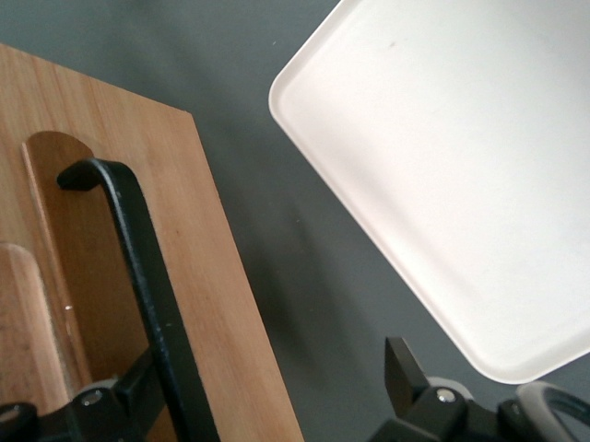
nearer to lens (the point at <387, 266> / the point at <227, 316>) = the point at <227, 316>
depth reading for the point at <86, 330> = 5.5 inches
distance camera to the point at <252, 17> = 15.9 inches
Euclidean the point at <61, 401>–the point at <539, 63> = 15.0 inches
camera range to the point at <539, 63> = 11.4 inches
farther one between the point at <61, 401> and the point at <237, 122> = the point at <237, 122>
